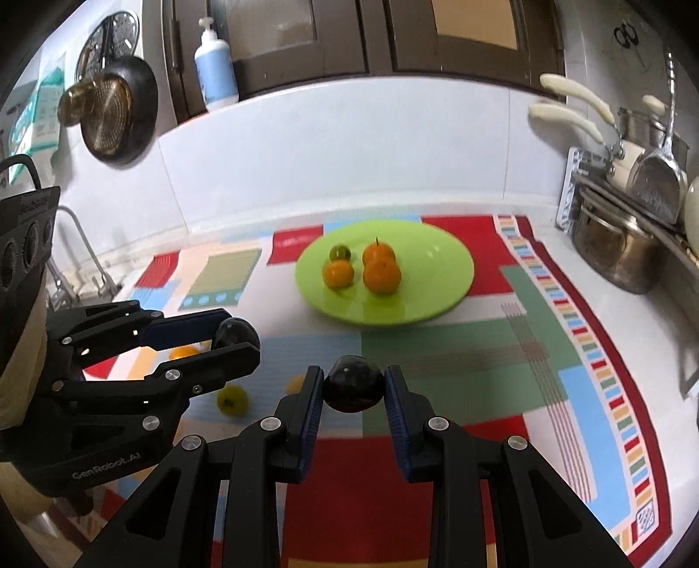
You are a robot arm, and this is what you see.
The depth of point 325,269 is 30 cm.
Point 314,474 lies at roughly 16 cm from the camera.
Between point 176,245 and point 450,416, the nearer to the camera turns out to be point 450,416.
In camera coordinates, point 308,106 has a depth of 31 cm.
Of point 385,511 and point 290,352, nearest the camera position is point 385,511.
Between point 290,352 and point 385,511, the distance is 17 cm.
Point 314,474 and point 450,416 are 11 cm apart.
